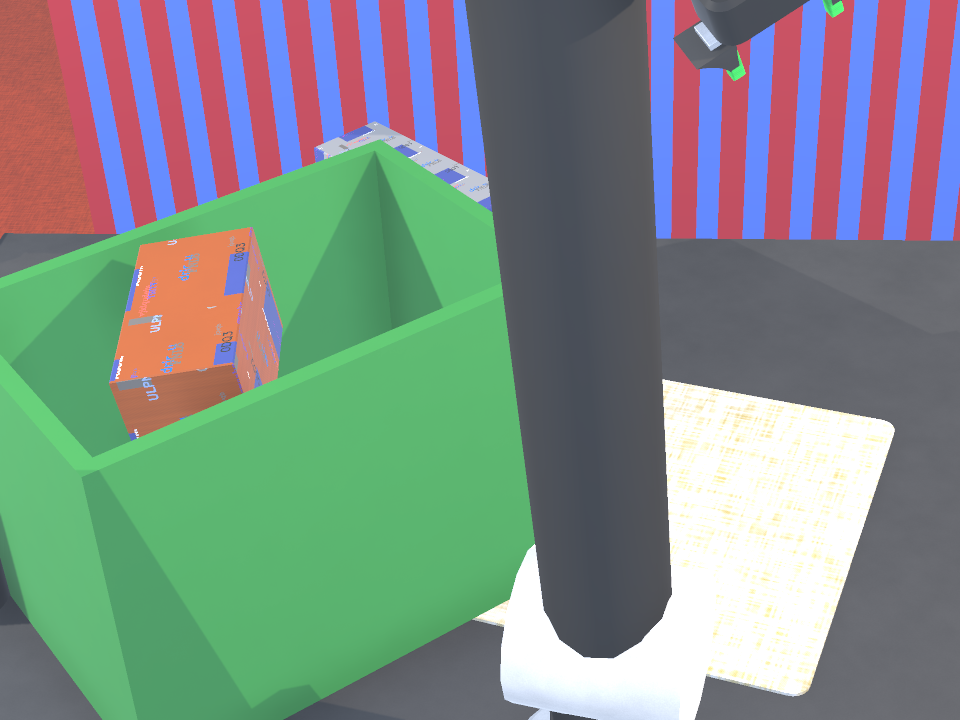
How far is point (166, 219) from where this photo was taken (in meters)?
1.032

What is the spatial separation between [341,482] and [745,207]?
0.818 m

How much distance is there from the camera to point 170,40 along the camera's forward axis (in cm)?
161.3

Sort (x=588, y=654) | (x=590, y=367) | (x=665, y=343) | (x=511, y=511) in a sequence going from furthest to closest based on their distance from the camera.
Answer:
(x=665, y=343), (x=511, y=511), (x=588, y=654), (x=590, y=367)

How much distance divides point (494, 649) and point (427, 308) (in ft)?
0.737

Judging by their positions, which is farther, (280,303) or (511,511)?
(280,303)

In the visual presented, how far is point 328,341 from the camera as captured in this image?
1.140m

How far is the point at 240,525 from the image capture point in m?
0.905

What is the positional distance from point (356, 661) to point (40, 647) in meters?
0.202

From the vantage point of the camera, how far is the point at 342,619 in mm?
985

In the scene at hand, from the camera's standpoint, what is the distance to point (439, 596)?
3.366ft

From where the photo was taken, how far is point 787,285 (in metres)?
1.348

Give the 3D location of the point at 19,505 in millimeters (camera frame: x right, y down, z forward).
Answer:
(-259, 82, 970)

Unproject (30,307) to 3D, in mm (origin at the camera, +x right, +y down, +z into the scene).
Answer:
(-258, -30, 994)

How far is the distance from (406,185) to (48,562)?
12.39 inches

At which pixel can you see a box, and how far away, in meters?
(194,329), 0.923 meters

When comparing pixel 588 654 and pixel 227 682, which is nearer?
pixel 588 654

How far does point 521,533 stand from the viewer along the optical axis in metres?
1.045
